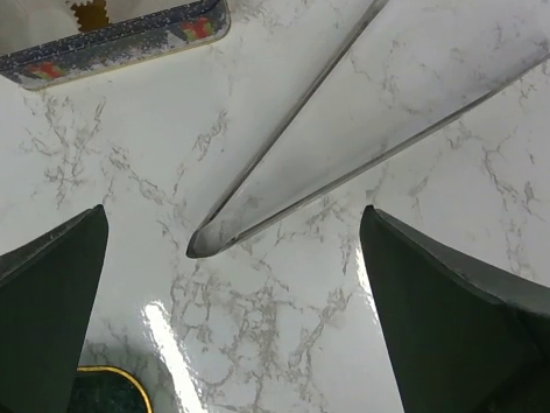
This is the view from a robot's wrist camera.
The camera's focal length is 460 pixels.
Please estimate the fingertips' distance from the gold-rimmed dark tray located at (112,404). Roughly 20.8 centimeters.
With respect to the gripper, is the open tin located at (100,51) located on the left or on the right? The answer is left.
